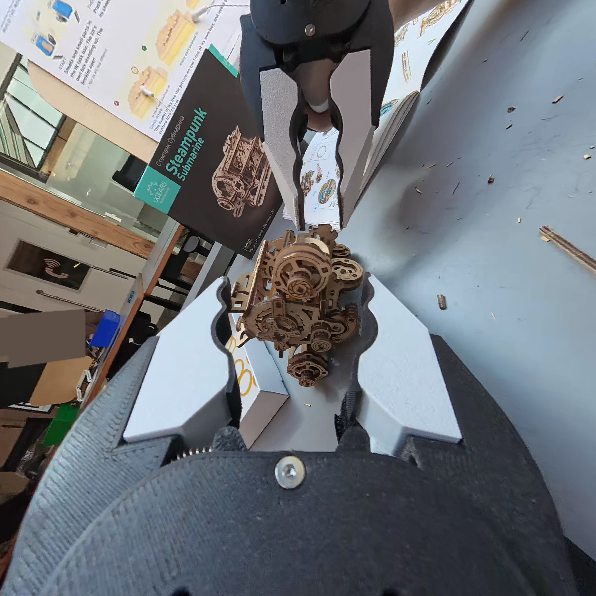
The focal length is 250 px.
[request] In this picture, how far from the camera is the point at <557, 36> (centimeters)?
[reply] 17 centimeters
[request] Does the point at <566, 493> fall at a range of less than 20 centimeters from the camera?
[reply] Yep
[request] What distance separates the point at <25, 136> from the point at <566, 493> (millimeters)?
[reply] 4967 millimeters
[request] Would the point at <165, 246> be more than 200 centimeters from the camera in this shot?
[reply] Nope
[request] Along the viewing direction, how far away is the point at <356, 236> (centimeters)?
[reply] 24 centimeters
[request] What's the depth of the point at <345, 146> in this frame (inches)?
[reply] 6 inches
